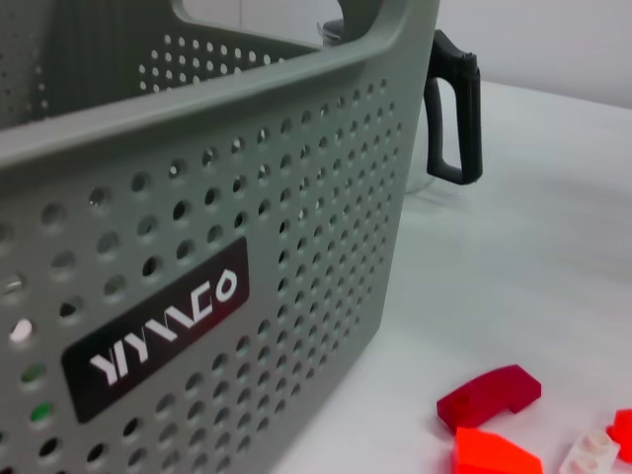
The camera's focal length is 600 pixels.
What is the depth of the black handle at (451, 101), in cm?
42.6
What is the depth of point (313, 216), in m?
0.193
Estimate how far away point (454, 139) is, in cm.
58.4
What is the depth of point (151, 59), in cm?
36.3
